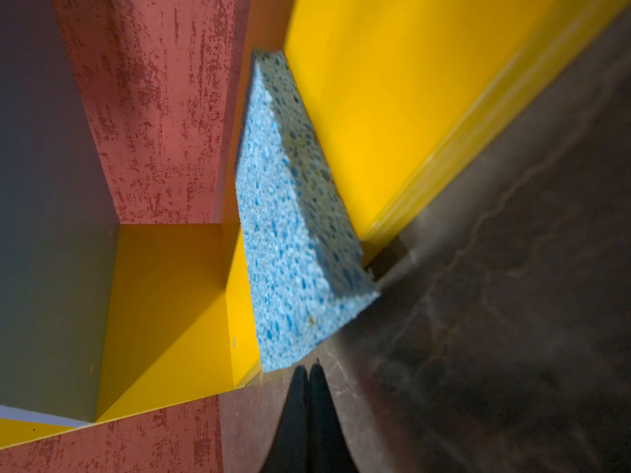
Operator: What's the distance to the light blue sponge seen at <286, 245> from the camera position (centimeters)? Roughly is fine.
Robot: ~9 centimeters.
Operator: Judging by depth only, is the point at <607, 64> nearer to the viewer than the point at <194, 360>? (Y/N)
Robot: Y.
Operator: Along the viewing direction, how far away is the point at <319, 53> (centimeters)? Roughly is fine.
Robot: ~9 centimeters.
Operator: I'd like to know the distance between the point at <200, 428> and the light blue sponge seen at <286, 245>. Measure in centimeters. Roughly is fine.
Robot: ~63 centimeters.
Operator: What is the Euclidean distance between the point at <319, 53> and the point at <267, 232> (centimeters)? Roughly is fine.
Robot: ~6 centimeters.
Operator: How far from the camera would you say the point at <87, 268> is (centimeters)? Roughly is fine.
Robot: ~21 centimeters.
